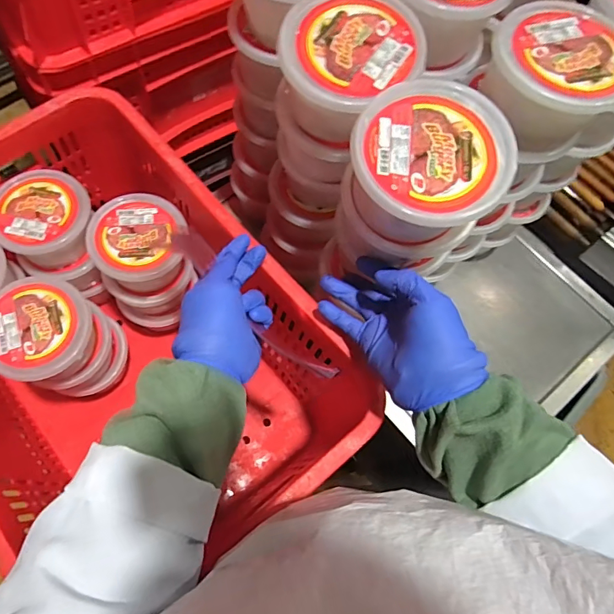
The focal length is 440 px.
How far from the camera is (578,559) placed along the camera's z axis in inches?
7.70

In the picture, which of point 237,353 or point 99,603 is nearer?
point 99,603

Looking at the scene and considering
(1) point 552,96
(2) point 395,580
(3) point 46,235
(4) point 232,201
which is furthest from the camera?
(4) point 232,201

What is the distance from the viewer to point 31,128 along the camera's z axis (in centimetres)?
49.4

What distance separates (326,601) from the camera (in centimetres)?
18.8

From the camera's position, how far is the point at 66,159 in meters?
0.559

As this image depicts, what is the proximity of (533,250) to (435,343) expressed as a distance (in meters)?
0.536

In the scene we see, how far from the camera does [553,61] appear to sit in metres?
0.402

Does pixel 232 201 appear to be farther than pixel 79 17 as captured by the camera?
Yes

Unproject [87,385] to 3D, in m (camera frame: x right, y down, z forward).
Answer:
(-0.299, 0.108, 0.561)

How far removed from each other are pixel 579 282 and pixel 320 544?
716mm

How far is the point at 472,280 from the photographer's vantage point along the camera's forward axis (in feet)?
2.537

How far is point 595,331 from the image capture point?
75.7 cm

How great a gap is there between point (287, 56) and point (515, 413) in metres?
0.320

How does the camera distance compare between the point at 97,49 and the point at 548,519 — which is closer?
the point at 548,519

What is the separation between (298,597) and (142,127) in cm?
50.3

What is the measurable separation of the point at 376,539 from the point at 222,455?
0.144 metres

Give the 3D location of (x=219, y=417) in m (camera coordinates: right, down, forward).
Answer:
(-0.066, 0.082, 0.314)

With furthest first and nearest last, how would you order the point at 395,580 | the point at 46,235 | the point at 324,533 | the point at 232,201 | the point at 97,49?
1. the point at 232,201
2. the point at 97,49
3. the point at 46,235
4. the point at 324,533
5. the point at 395,580

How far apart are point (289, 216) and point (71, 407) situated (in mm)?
430

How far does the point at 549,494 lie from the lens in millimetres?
315

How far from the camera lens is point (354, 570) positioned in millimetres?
203

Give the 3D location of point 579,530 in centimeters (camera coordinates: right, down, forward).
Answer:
(17.5, 14.8, 30.6)
